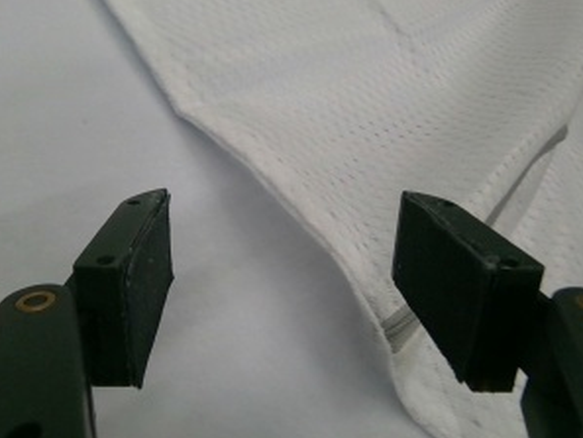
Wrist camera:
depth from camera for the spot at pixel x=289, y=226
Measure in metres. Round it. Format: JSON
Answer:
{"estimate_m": 0.17}
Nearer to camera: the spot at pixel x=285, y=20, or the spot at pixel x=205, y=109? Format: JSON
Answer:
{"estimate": "spot at pixel x=205, y=109"}
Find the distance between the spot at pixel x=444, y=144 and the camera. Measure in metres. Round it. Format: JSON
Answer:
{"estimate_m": 0.22}
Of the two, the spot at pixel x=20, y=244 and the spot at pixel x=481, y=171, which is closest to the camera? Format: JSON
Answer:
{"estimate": "spot at pixel x=20, y=244"}
